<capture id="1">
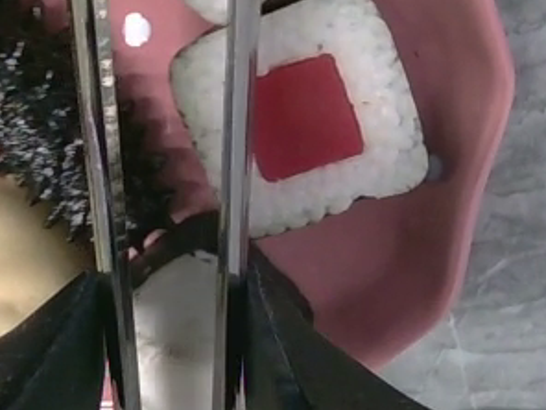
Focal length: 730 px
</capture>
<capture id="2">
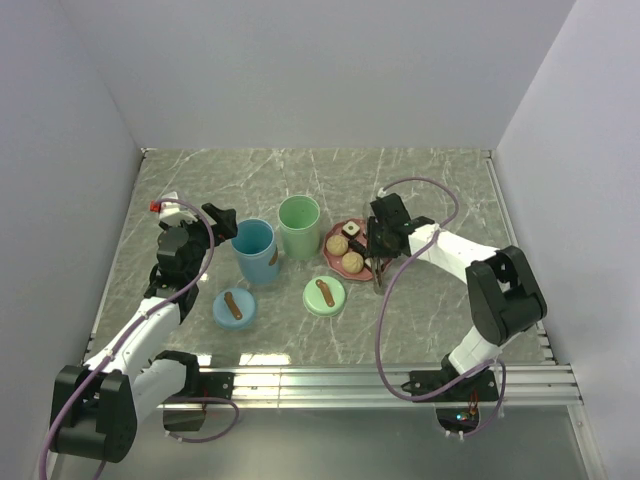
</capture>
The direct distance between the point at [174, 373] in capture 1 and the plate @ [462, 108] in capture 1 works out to 83 mm.
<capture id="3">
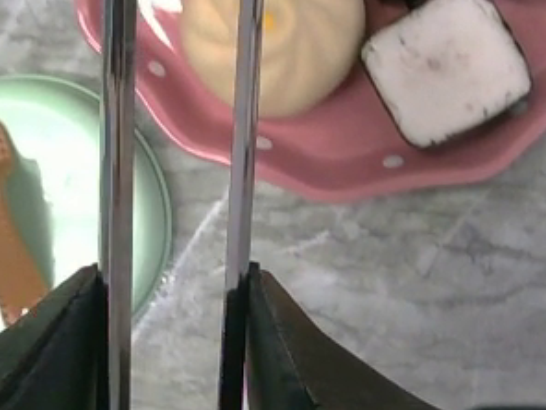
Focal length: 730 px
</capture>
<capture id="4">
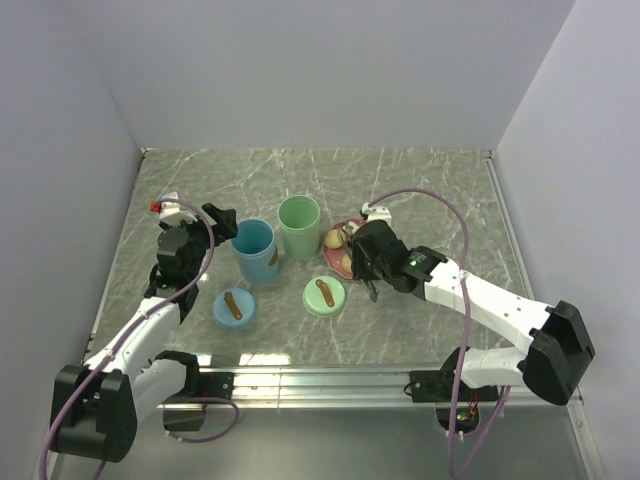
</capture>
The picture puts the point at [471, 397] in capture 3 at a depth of 273 mm.
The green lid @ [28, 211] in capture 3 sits 246 mm from the camera.
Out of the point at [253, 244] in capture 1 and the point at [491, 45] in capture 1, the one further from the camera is the point at [253, 244] in capture 1.
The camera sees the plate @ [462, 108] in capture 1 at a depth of 149 mm.
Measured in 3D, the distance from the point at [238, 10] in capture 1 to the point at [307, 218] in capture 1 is 46 mm.
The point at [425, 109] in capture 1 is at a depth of 157 mm.
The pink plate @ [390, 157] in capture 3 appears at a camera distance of 248 mm.
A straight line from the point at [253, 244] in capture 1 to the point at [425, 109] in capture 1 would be 47 mm long.
